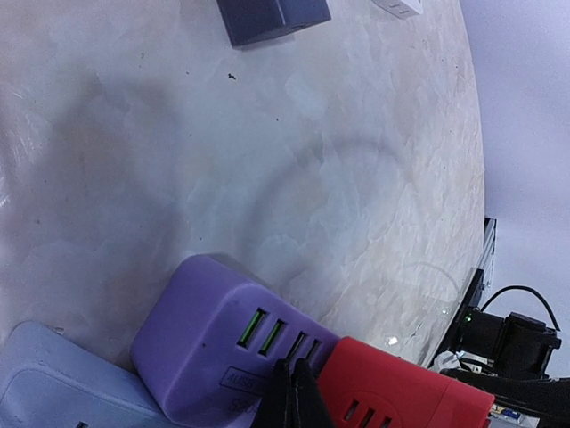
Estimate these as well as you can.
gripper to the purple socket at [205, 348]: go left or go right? left
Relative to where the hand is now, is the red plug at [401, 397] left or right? right
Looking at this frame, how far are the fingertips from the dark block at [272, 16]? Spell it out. four inches
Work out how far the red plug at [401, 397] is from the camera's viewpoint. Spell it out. three inches
